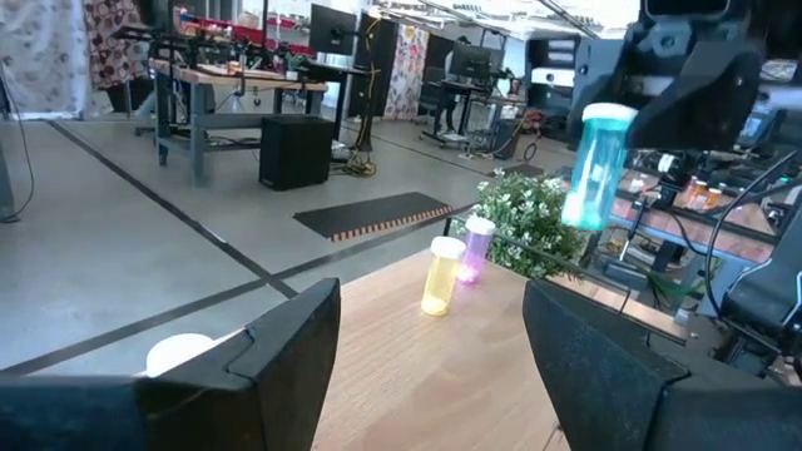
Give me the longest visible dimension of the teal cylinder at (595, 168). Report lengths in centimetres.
It measures roughly 6.3 centimetres.

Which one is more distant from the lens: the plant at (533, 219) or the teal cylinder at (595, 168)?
The plant, it's more distant.

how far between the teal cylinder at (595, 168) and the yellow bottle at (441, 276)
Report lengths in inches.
Somewhere around 6.3 inches.

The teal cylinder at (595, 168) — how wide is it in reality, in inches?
Around 0.8 inches across.

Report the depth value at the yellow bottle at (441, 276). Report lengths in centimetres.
It's roughly 32.5 centimetres from the lens.

